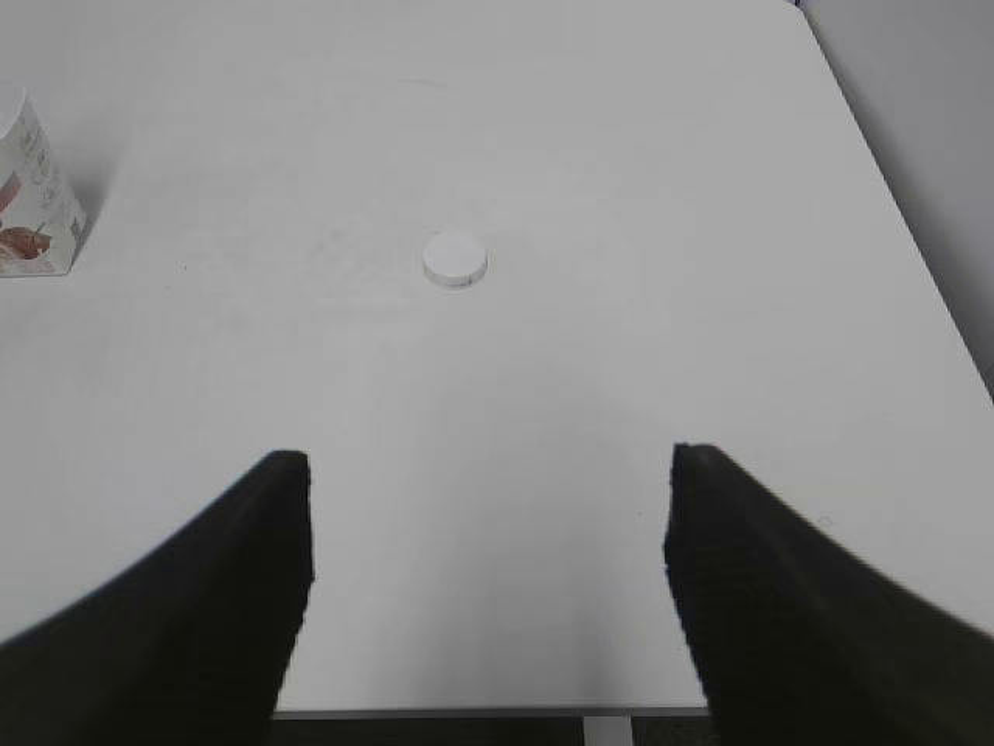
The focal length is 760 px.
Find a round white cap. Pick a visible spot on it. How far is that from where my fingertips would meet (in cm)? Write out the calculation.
Where the fingertips would meet: pixel (493, 504), depth ≈ 12.1 cm
Round white cap: pixel (454, 255), depth ≈ 47.3 cm
Ahead = object depth - fingertip depth = 47.3 - 12.1 = 35.2 cm
Right of the fingertips ≈ -2.8 cm
Down from the fingertips ≈ -8.0 cm
Distance = √(ahead² + right² + down²) = √(35.2² + (-2.8)² + (-8.0)²) = 36.2 cm
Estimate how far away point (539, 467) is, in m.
0.391
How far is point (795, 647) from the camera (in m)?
0.077
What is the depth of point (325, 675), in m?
0.326
